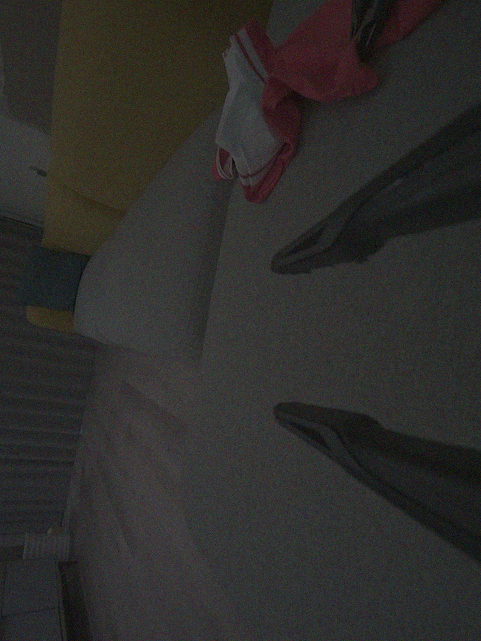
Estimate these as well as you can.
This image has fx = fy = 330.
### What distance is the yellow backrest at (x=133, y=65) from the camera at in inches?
28.5 in

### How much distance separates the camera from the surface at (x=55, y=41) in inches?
43.1 in

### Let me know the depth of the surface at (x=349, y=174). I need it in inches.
10.3 in

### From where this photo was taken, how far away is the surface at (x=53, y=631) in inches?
68.7 in

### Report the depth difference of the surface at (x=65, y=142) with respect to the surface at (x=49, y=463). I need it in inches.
-83.9 in

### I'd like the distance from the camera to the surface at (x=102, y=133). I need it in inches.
39.4 in

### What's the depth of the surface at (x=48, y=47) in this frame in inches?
44.4 in

